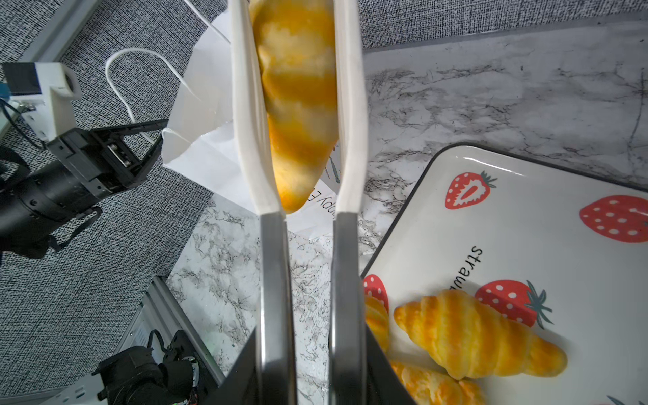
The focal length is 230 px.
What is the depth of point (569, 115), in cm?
29.5
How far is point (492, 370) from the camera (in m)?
0.222
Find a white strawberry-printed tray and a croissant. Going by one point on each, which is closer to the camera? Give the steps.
White strawberry-printed tray: pixel (523, 232), depth ≈ 27.2 cm
Croissant: pixel (473, 342), depth ≈ 22.4 cm
Depths: 22.4 < 27.2
Closer to the camera: croissant
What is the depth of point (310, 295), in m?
0.387
